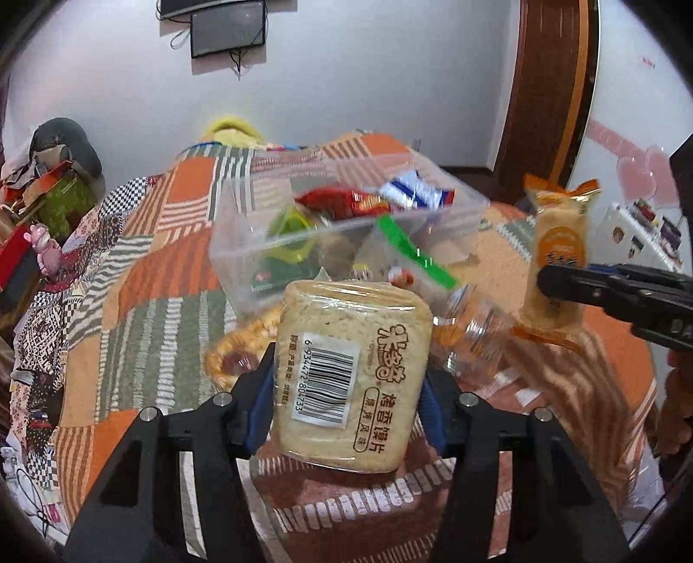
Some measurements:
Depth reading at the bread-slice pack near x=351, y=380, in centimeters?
8.7 centimetres

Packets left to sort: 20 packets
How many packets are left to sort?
There are 20 packets left to sort.

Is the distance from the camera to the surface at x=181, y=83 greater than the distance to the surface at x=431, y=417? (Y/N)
Y

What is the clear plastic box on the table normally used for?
Storing and carrying small items

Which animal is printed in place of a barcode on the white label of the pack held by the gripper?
There is no animal in place of a barcode; the white label has a black-and-white striped barcode on it.

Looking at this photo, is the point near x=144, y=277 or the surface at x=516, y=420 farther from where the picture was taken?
the point near x=144, y=277

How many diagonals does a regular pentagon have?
A regular pentagon has five diagonals.

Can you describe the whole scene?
A black two-fingered gripper holds a wrapped food pack above a surface covered with a patterned cloth in orange, grey and white. Behind it are a clear plastic box with colourful packets and a few other wrapped items, while another gripper on the right holds a second packet. A pale wall and a brown door are in the background.

